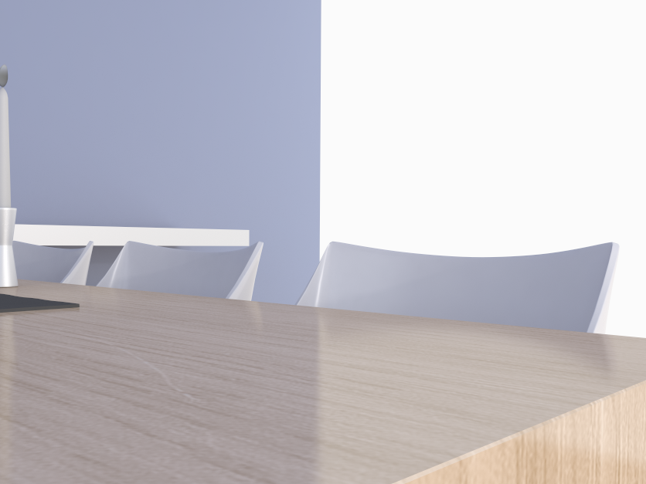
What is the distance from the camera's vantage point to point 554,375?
369 mm

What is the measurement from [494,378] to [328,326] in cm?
23

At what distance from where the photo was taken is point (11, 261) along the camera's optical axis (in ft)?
3.48

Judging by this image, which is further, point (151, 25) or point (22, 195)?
point (151, 25)

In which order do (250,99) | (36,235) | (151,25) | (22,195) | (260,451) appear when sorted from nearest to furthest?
(260,451) < (36,235) < (22,195) < (151,25) < (250,99)

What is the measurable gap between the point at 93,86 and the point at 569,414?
2652mm

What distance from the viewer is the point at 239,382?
0.34m

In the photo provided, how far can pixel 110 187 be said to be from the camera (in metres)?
2.70

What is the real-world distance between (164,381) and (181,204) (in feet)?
8.77

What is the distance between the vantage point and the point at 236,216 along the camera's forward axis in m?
3.18

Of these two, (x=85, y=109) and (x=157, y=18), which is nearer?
(x=85, y=109)

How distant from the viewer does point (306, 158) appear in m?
3.51

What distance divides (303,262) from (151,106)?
1.11 m

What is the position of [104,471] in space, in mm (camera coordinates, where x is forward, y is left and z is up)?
(207, 67, -70)

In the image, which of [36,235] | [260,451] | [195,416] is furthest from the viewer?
[36,235]

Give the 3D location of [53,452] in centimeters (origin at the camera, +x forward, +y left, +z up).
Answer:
(23, 9, -7)

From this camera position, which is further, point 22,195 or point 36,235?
point 22,195

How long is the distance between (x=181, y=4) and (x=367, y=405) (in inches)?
116

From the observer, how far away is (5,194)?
3.48ft

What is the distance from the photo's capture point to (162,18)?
113 inches

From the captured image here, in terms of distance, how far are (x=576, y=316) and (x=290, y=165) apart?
107 inches

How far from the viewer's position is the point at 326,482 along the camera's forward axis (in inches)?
7.9

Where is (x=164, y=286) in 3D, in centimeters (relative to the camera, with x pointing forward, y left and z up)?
(142, 33, -9)
